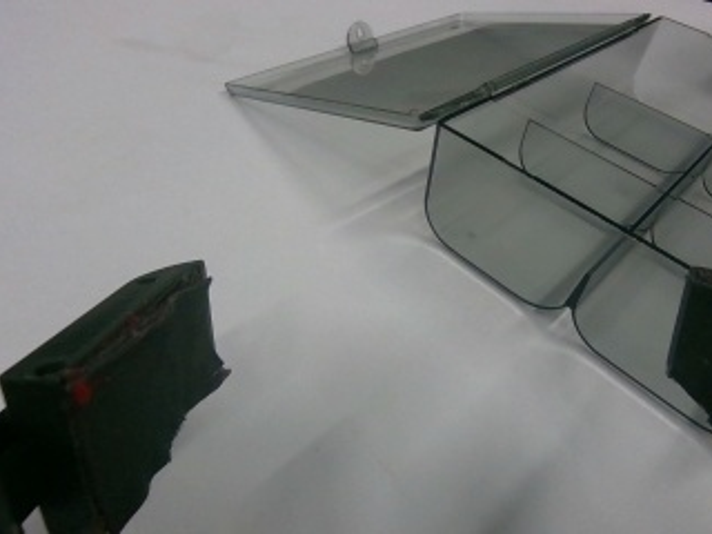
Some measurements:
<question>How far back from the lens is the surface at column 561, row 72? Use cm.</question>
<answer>Approximately 19.1 cm.</answer>
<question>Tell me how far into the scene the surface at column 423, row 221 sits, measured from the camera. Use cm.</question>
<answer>Approximately 18.4 cm.</answer>
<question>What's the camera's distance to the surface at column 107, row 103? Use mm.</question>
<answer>Approximately 227 mm.</answer>
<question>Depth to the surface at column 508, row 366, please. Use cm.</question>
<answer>Approximately 14.2 cm.</answer>
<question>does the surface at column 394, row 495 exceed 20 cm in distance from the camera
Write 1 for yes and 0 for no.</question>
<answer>0</answer>
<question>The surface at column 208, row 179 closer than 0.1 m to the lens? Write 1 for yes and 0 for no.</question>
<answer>0</answer>
